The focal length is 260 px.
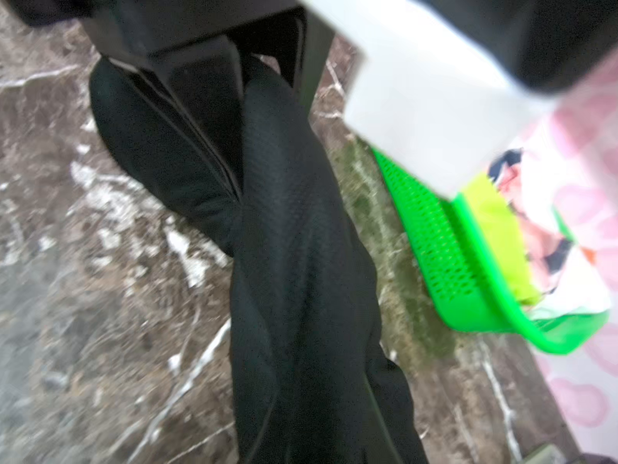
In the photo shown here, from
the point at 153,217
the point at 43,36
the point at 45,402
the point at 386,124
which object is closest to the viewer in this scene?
the point at 386,124

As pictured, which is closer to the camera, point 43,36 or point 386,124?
point 386,124

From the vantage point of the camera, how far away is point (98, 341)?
159 mm

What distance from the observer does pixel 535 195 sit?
320 millimetres

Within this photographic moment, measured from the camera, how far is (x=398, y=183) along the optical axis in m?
0.34

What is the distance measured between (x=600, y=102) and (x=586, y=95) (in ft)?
0.06

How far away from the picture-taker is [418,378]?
0.836 feet

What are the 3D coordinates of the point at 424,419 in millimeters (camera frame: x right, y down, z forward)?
(108, 162, 238)

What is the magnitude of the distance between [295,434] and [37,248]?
0.642 ft

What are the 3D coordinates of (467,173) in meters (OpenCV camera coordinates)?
(0.028, -0.010, 0.045)

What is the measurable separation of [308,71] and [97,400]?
0.627 feet

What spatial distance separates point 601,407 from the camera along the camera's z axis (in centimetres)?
33.9

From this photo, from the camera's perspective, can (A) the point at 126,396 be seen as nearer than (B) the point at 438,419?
Yes

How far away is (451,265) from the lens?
0.27 metres

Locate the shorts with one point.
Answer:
[297,261]

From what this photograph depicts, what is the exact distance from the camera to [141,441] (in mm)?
149

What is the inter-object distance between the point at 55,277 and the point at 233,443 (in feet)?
0.48

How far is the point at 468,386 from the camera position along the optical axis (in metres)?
0.28
